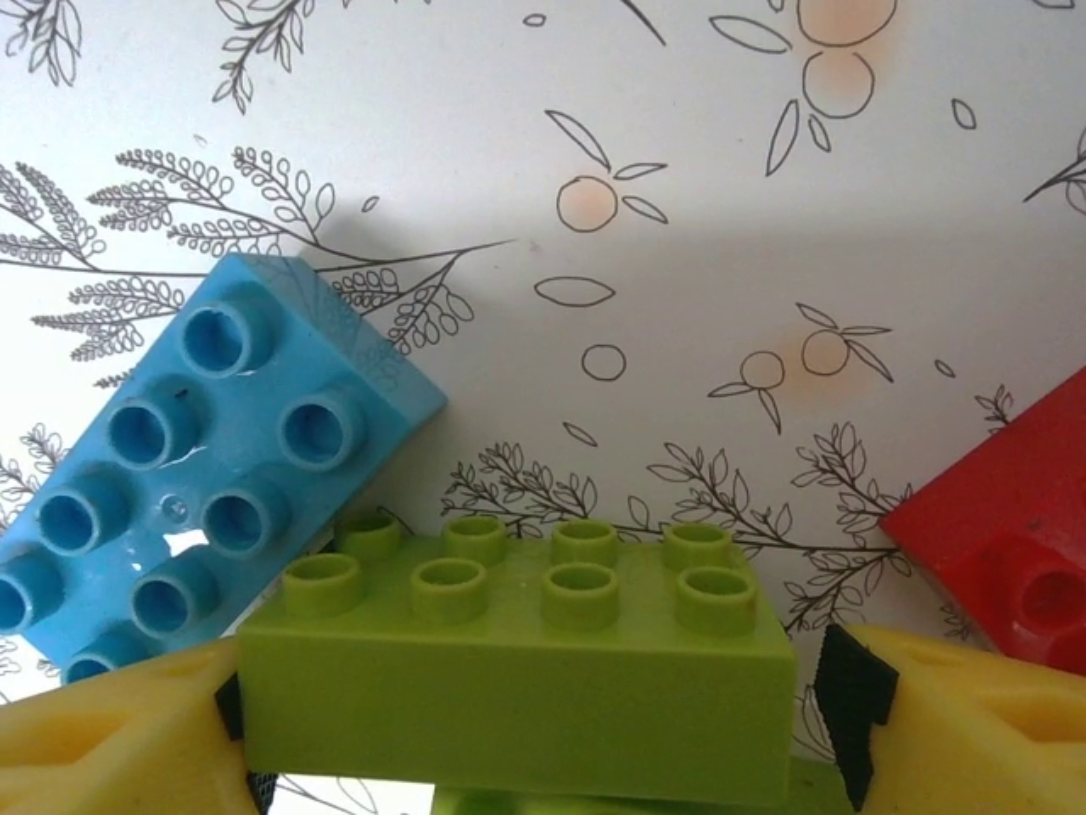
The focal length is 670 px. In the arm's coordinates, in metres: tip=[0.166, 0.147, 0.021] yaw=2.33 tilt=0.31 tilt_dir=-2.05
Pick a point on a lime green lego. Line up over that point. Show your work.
Lime green lego: at (509, 654)
Where the gripper would land: (556, 659)
Gap right in the image ≈ -0.002 m
Gap up in the image ≈ 0.012 m
Image right, in the arm's axes = (cos(yaw), sin(yaw)) = (cos(2.33), sin(2.33)) = (-0.688, 0.725)
Image up, in the arm's axes = (-sin(yaw), cos(yaw)) = (-0.725, -0.688)
Move = gap right * image right + gap up * image up = -0.002 * (-0.688, 0.725) + 0.012 * (-0.725, -0.688) = (-0.007, -0.010) m
Target = tip + move = (0.166, 0.147) + (-0.007, -0.010) = (0.159, 0.137) m
Length of the move = sqrt((-0.007)^2 + (-0.010)^2) = 0.012 m
Lined up already (within 0.02 m)? 0.012 < 0.02, so yes
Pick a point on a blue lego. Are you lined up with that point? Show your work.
Blue lego: at (204, 459)
Where the gripper would land: (556, 659)
Gap right in the image ≈ -0.045 m
Gap up in the image ≈ 0.030 m
Image right, in the arm's axes = (cos(yaw), sin(yaw)) = (cos(2.33), sin(2.33)) = (-0.688, 0.725)
Image up, in the arm's axes = (-sin(yaw), cos(yaw)) = (-0.725, -0.688)
Move = gap right * image right + gap up * image up = -0.045 * (-0.688, 0.725) + 0.030 * (-0.725, -0.688) = (0.009, -0.053) m
Target = tip + move = (0.166, 0.147) + (0.009, -0.053) = (0.175, 0.094) m
Length of the move = sqrt(0.009^2 + (-0.053)^2) = 0.054 m
Lined up (within 0.02 m)? 0.054 >= 0.02, so no
